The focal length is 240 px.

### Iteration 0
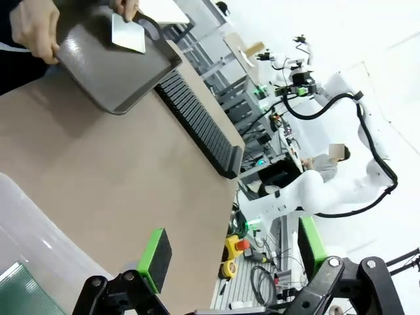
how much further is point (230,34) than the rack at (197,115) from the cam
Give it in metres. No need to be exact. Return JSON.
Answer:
{"result_m": 1.6}
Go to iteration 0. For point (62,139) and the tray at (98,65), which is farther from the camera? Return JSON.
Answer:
{"result": "tray at (98,65)"}

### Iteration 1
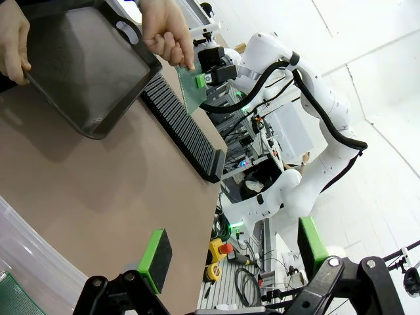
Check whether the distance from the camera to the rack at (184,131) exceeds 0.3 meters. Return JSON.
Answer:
{"result": true}
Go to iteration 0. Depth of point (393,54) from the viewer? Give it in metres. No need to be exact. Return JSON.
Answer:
{"result_m": 2.9}

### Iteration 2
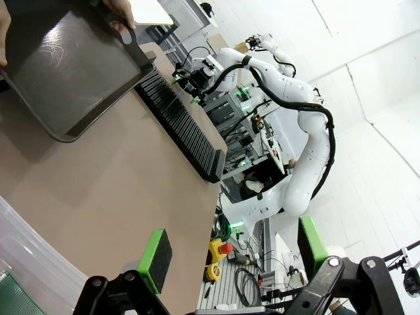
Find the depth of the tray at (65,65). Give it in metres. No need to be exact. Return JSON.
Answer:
{"result_m": 0.4}
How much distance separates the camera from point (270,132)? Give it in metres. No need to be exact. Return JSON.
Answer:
{"result_m": 2.7}
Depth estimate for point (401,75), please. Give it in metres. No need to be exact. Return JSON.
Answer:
{"result_m": 3.2}
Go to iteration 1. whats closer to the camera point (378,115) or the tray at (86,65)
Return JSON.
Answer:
{"result": "tray at (86,65)"}
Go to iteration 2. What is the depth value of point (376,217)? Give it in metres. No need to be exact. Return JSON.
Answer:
{"result_m": 2.6}
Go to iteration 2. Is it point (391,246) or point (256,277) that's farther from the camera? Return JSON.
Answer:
{"result": "point (391,246)"}
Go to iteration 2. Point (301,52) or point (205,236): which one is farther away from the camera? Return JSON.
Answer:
{"result": "point (301,52)"}
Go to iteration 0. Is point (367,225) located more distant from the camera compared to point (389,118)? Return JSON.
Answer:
{"result": false}
